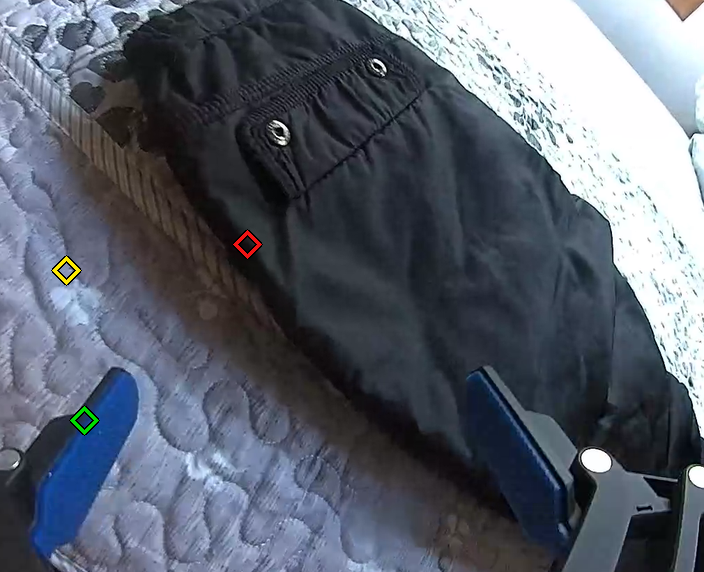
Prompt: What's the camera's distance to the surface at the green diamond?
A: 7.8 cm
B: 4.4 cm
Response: A

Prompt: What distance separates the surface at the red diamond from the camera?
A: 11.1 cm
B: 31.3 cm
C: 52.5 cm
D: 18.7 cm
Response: D

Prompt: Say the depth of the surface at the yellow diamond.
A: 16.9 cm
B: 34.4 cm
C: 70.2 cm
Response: A

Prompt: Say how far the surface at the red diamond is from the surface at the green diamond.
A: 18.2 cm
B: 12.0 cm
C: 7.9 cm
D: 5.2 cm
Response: B

